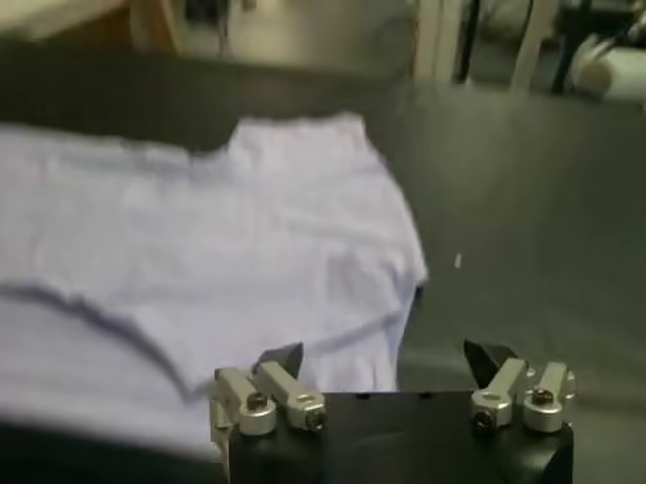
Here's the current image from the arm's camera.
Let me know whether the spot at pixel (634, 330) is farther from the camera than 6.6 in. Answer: Yep.
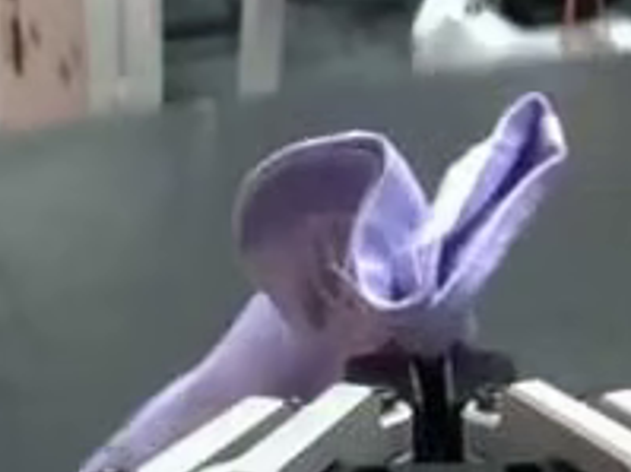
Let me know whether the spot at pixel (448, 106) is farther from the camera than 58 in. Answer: Nope.
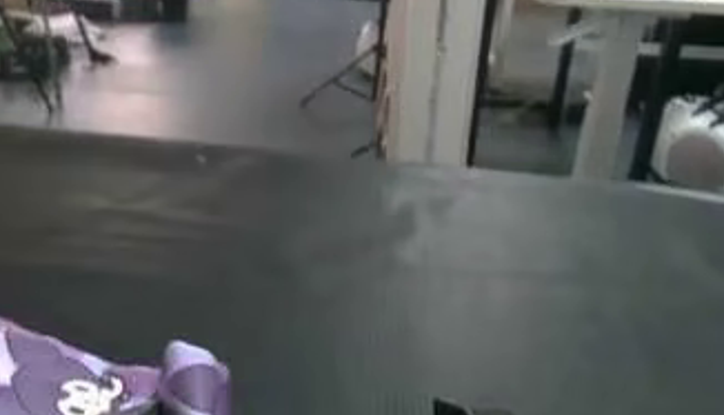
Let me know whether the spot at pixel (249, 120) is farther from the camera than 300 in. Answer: Nope.
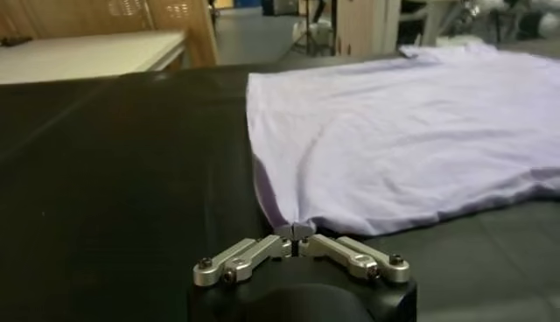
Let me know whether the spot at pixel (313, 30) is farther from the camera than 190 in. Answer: Nope.
